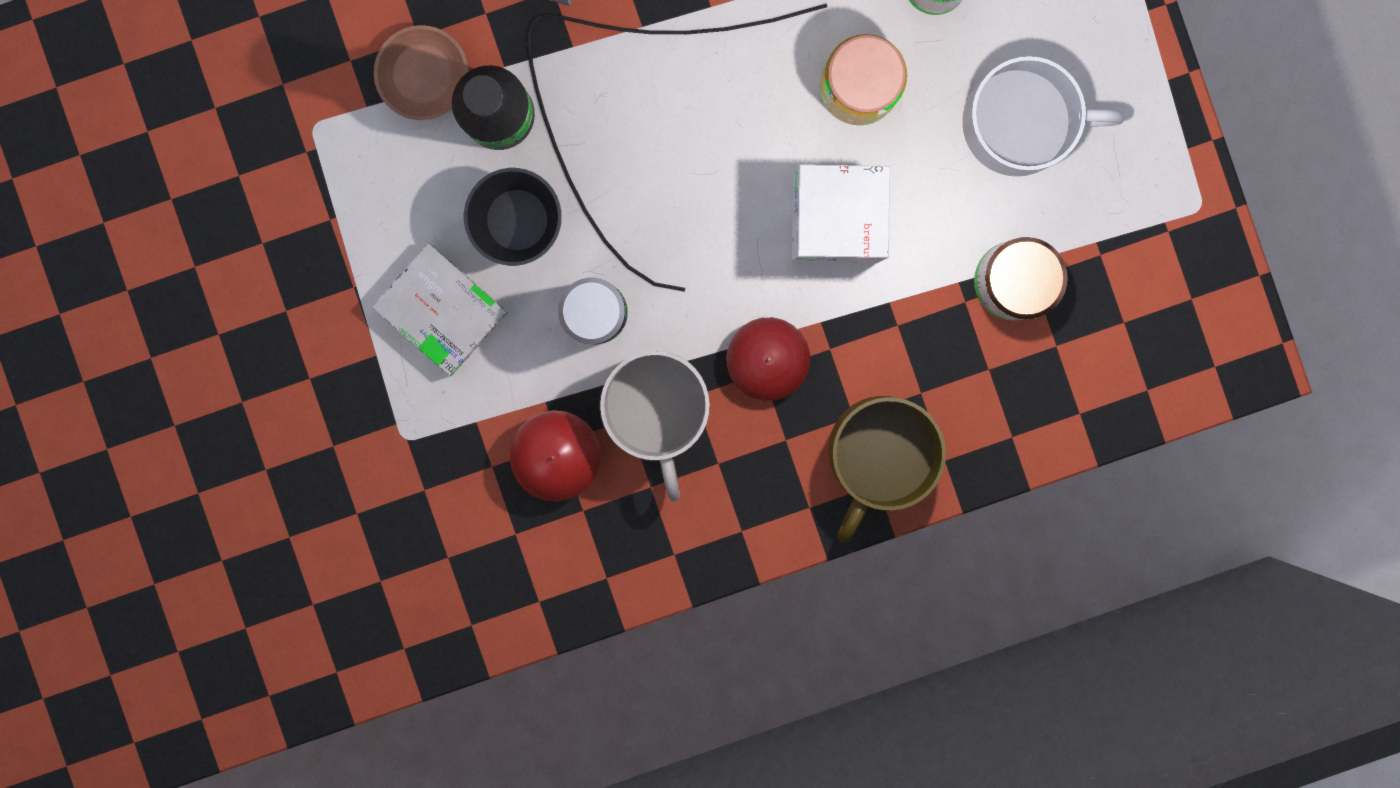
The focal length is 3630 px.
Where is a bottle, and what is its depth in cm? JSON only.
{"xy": [493, 107], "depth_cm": 278.8}
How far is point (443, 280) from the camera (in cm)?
299.1
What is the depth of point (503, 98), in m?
2.815
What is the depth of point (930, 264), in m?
3.020
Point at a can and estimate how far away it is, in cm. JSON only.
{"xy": [1020, 279], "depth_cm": 289.9}
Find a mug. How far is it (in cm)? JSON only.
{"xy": [655, 409], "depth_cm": 301.8}
